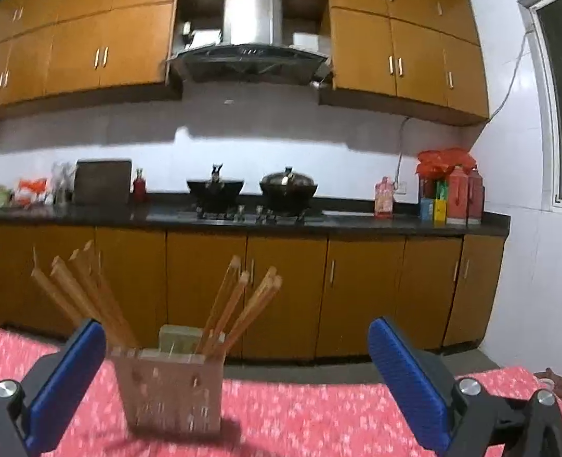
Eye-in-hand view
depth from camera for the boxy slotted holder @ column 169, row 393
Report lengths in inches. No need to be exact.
Approx. 13 in.
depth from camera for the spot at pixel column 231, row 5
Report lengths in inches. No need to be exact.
Approx. 60 in.
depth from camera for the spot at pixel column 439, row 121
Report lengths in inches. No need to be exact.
Approx. 79 in.
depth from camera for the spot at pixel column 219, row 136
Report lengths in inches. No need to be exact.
Approx. 76 in.
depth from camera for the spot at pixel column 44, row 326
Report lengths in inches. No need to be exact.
Approx. 56 in.
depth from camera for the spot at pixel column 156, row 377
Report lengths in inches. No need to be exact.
Approx. 12 in.
